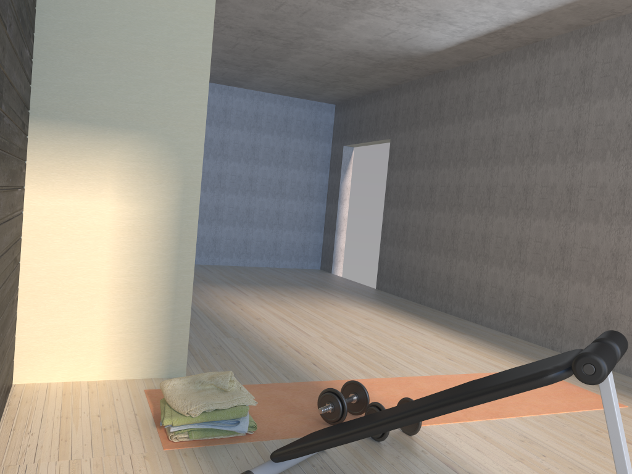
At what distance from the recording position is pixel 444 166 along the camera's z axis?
630cm

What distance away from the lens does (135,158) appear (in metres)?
2.95

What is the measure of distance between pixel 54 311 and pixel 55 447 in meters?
0.88

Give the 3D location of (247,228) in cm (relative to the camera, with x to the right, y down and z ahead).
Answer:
(-109, -13, 869)

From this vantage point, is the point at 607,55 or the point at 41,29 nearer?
the point at 41,29

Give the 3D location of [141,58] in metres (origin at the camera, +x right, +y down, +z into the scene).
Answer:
(-0.93, -0.95, 2.92)

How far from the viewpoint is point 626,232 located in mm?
4170

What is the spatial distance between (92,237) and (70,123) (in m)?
0.60

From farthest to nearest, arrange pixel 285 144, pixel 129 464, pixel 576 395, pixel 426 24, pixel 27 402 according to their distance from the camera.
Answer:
1. pixel 285 144
2. pixel 426 24
3. pixel 576 395
4. pixel 27 402
5. pixel 129 464

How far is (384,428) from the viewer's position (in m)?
1.73

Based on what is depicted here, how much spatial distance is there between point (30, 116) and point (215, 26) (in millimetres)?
3222

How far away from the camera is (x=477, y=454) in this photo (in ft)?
8.10

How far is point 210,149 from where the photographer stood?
8.35 metres

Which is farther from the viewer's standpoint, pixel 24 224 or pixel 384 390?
pixel 384 390

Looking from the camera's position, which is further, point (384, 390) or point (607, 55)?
point (607, 55)

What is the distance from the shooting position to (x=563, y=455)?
100 inches

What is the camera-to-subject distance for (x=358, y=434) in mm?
1782

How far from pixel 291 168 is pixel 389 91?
7.09ft

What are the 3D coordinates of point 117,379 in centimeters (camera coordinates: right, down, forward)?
(-109, 78, 301)

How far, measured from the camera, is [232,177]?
8.52 metres

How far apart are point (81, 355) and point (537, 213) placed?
3.95m

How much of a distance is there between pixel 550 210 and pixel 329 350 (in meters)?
2.39

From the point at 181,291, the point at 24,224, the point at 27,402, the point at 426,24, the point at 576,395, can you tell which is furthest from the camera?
the point at 426,24
